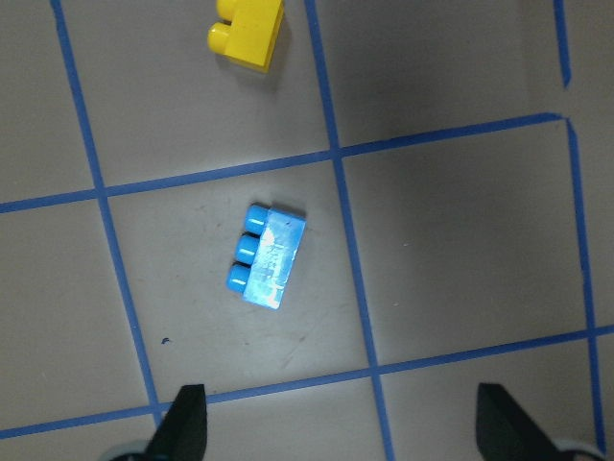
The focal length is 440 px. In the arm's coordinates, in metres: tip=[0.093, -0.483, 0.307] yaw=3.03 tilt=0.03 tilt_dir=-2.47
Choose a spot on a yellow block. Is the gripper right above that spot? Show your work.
Yellow block: pixel (246, 40)
Where the gripper would land: (317, 261)
Offset right in the image: about -0.062 m
Offset up in the image: about 0.208 m
Image right, in the arm's axes = (cos(yaw), sin(yaw)) = (cos(3.03), sin(3.03)) = (-0.994, 0.111)
Image up, in the arm's axes = (-sin(yaw), cos(yaw)) = (-0.111, -0.994)
Move = offset right * image right + offset up * image up = -0.062 * (-0.994, 0.111) + 0.208 * (-0.111, -0.994) = (0.039, -0.214) m
Goal = tip + move = (0.093, -0.483) + (0.039, -0.214) = (0.132, -0.697) m
Length of the move = sqrt(0.039^2 + (-0.214)^2) = 0.218 m
Lined up (within 0.02 m)? 0.218 >= 0.02, so no
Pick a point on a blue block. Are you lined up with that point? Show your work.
Blue block: pixel (270, 252)
Where the gripper would land: (317, 261)
Offset right in the image: about -0.046 m
Offset up in the image: about 0.015 m
Image right, in the arm's axes = (cos(yaw), sin(yaw)) = (cos(3.03), sin(3.03)) = (-0.994, 0.111)
Image up, in the arm's axes = (-sin(yaw), cos(yaw)) = (-0.111, -0.994)
Move = offset right * image right + offset up * image up = -0.046 * (-0.994, 0.111) + 0.015 * (-0.111, -0.994) = (0.044, -0.020) m
Goal = tip + move = (0.093, -0.483) + (0.044, -0.020) = (0.137, -0.503) m
Length of the move = sqrt(0.044^2 + (-0.020)^2) = 0.048 m
Lined up (within 0.02 m)? 0.048 >= 0.02, so no
